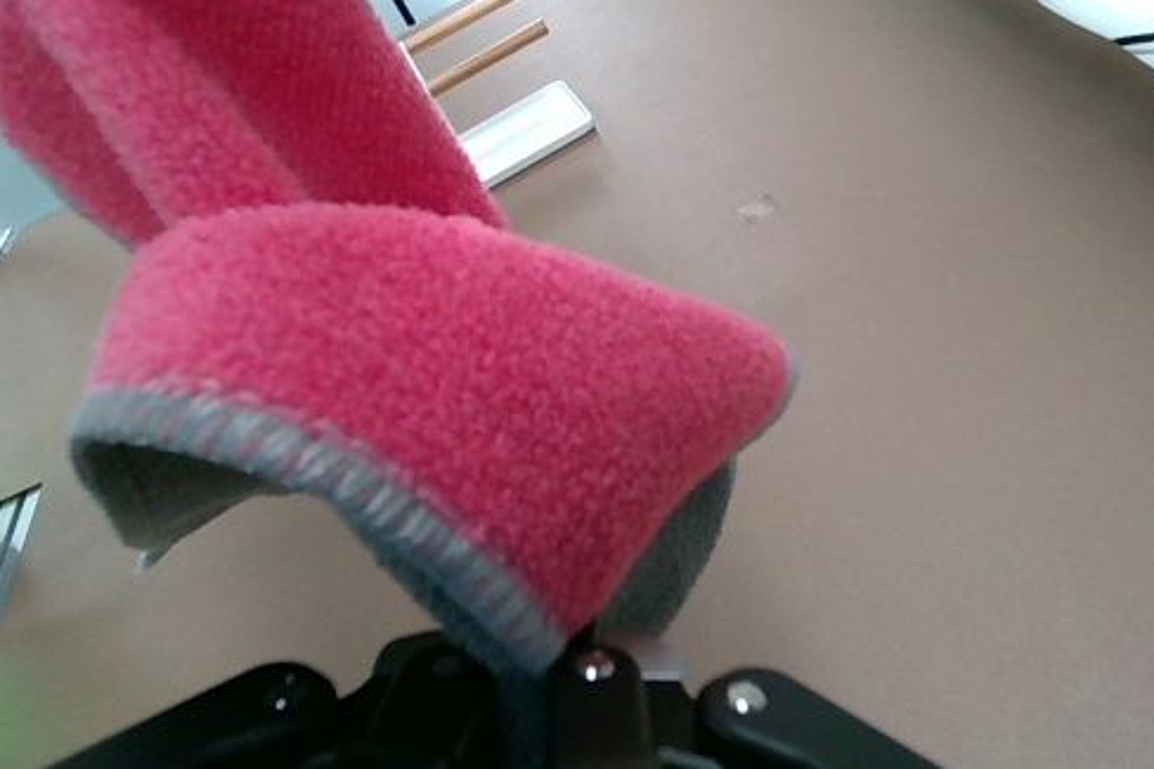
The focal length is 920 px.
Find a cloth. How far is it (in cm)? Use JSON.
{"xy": [417, 370], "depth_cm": 10.9}
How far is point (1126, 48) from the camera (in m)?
0.649
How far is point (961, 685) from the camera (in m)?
0.394
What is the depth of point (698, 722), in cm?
11.2
